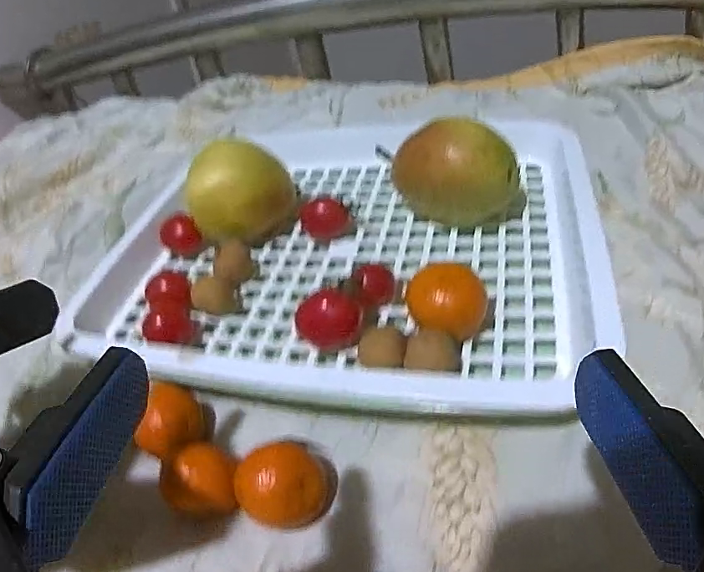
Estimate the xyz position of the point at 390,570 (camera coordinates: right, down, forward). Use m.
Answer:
(0.015, 0.117, 0.187)

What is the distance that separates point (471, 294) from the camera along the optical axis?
0.798ft

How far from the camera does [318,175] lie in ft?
1.368

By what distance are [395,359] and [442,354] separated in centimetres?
2.2

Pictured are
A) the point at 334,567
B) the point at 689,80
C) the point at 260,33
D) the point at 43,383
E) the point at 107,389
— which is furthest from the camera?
the point at 260,33

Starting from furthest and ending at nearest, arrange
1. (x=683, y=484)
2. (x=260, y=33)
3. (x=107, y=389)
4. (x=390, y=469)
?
(x=260, y=33), (x=390, y=469), (x=107, y=389), (x=683, y=484)

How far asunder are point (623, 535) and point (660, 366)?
0.302 ft

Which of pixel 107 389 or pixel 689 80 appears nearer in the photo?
pixel 107 389

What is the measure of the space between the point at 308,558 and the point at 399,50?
1.508 metres

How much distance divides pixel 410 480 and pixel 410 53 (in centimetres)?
146.4

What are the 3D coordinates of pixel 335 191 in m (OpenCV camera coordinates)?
(-0.013, -0.072, 0.390)

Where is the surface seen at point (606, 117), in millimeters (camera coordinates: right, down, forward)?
(221, -138, 387)

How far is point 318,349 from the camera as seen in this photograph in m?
0.263

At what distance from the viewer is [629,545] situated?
0.165 metres

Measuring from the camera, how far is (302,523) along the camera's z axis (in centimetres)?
20.8

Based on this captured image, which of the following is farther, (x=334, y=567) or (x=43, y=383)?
(x=43, y=383)

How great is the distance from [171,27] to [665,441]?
24.64 inches

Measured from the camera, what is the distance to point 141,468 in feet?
0.786

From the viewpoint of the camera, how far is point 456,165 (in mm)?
289

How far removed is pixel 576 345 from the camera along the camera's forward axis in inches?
9.33

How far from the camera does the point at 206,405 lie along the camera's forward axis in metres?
0.266

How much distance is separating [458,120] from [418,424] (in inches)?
7.10
